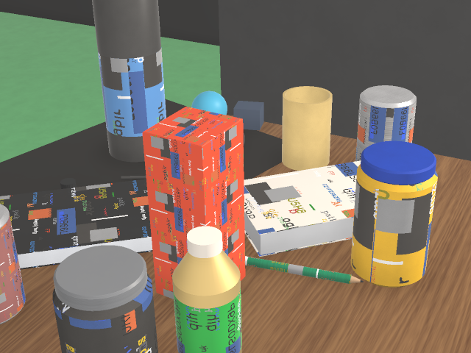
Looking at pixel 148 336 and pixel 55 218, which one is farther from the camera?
pixel 55 218

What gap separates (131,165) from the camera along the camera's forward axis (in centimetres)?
101.2

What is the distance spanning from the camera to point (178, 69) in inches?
136.34

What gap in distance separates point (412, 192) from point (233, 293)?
210 millimetres

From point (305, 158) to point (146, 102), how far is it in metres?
0.23

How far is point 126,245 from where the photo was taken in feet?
2.65

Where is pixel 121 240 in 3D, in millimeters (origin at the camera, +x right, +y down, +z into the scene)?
(-129, 72, 801)

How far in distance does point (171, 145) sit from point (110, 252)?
11.4cm

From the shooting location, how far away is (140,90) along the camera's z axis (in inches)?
38.36

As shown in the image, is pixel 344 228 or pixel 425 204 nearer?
pixel 425 204

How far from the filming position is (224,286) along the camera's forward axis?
23.48 inches

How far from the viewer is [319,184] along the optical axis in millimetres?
890

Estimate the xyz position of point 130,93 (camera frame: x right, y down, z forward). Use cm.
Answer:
(-14.4, -11.5, 97.3)

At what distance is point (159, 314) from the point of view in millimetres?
717

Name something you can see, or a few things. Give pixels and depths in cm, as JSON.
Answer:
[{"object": "mug", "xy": [306, 127], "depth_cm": 95.6}, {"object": "jar", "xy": [393, 213], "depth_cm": 70.1}]

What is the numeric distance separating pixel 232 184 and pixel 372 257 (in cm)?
16.8

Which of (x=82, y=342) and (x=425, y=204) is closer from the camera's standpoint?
(x=82, y=342)

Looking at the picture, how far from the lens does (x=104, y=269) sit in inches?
22.83
